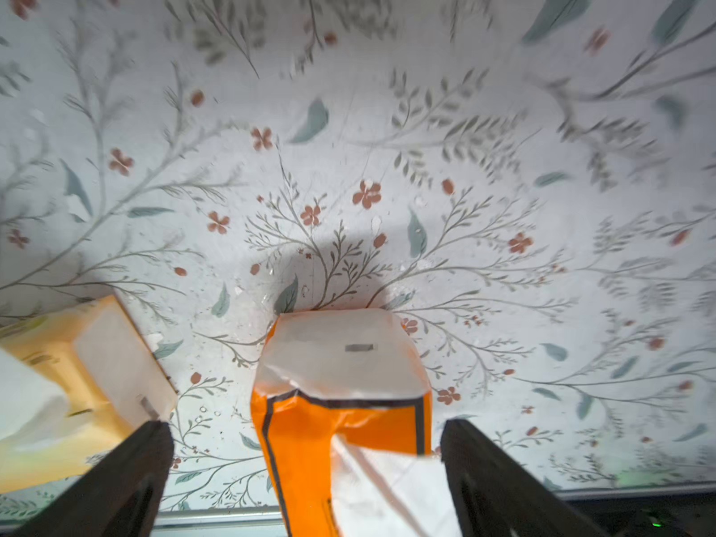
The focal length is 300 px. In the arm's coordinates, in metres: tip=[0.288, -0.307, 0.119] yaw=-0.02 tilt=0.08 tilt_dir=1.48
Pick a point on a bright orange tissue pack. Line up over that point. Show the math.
Bright orange tissue pack: pixel (339, 377)
Where the gripper would land: (314, 279)
Gap right in the image ≈ 0.012 m
Gap up in the image ≈ -0.023 m
Image right, in the arm's axes = (cos(yaw), sin(yaw)) = (cos(-0.02), sin(-0.02)) = (1.000, -0.020)
Image up, in the arm's axes = (-sin(yaw), cos(yaw)) = (0.020, 1.000)
Move = gap right × image right + gap up × image up = 0.012 × (1.000, -0.020) + (-0.023) × (0.020, 1.000) = (0.012, -0.023) m
New position = tip + move = (0.288, -0.307) + (0.012, -0.023) = (0.300, -0.330) m
Distance to move = √(0.012² + (-0.023)²) = 0.026 m
Lined up before moving (within 0.02 m)? 0.026 ≥ 0.02, so no
